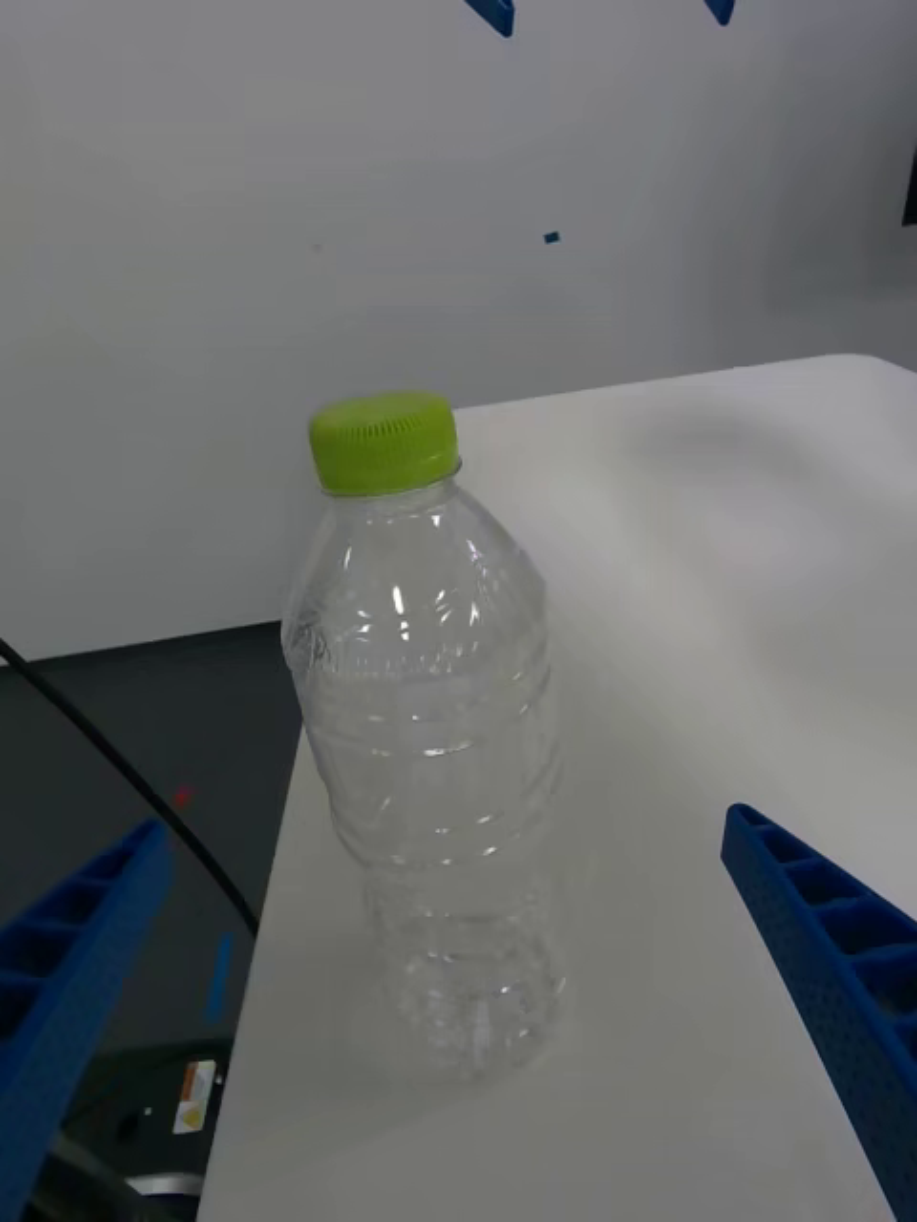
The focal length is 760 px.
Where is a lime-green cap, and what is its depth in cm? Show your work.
Position in the image: (400, 440)
Opposite edges: (315, 456), (456, 431)
Apparent size = sqrt((456 - 315)^2 + (456 - 431)^2) = 143 px
True size ≈ 3.0 cm
Distance = focal length * true size / apparent size = 760 * 3.0 / 143 = 15.9 cm
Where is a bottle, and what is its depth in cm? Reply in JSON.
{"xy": [419, 659], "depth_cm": 15.7}
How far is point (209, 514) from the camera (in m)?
1.777
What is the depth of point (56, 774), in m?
1.571
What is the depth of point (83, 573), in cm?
182.1
